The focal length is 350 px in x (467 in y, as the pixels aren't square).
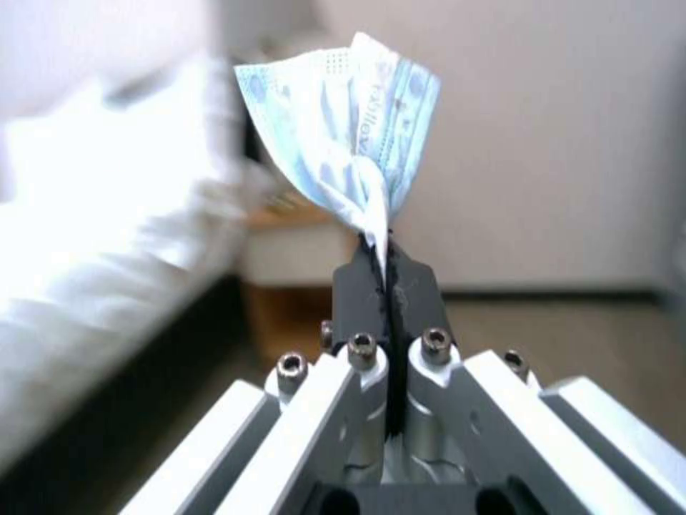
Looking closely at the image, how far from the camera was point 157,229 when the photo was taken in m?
0.867

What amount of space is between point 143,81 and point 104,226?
92.4 cm

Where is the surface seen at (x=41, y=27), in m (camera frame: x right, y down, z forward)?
(-1.420, -0.816, 1.614)

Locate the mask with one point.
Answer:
(357,144)

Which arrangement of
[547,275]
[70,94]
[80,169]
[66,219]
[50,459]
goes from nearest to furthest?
[50,459] < [66,219] < [547,275] < [80,169] < [70,94]

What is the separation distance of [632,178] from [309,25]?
95.8 cm

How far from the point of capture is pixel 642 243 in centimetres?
102.4

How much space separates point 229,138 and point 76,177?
0.704 metres

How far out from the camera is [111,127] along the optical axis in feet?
4.712

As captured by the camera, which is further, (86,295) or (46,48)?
(46,48)

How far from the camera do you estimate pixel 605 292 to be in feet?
3.620

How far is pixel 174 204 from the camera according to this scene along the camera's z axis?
878 mm

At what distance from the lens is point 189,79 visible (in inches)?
49.73

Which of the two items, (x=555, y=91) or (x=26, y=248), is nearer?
(x=26, y=248)

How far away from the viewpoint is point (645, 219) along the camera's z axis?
1.002 metres

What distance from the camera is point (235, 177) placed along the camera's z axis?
4.105 feet

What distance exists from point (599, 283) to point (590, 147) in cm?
33.0

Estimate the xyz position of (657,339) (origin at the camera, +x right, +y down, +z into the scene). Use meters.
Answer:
(0.873, 0.165, 0.976)
